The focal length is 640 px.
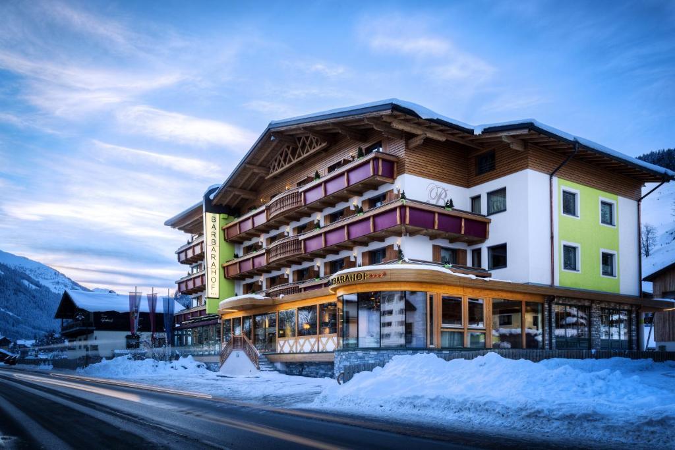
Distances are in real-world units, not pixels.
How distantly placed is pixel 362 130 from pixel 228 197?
18.0m

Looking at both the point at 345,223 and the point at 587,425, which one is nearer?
the point at 587,425

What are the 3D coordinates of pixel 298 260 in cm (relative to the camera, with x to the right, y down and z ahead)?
(-260, 240, 4338)

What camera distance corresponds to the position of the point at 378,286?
28.8m

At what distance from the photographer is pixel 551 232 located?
3388 cm

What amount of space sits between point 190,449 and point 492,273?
26006 mm

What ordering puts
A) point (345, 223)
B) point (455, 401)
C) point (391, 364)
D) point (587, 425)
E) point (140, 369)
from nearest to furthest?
point (587, 425) < point (455, 401) < point (391, 364) < point (345, 223) < point (140, 369)

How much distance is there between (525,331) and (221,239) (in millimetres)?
28578

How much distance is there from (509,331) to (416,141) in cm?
1080

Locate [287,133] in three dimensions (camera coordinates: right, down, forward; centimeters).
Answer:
(-330, -600, 4212)

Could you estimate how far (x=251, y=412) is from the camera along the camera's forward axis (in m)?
18.4

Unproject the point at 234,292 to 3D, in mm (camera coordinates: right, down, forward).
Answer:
(-8499, 5630, 53375)

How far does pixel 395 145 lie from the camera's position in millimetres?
34969

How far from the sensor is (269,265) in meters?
45.4

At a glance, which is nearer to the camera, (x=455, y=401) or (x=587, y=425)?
(x=587, y=425)

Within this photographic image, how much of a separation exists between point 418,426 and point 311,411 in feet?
16.4

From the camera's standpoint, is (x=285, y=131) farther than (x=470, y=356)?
Yes

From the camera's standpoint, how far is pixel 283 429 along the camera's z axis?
14.4m

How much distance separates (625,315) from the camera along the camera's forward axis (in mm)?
37406

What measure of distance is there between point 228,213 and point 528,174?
2817 cm

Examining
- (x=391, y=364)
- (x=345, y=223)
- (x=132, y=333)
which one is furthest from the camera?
(x=132, y=333)

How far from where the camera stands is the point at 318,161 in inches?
1665

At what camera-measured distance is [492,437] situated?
12906 mm
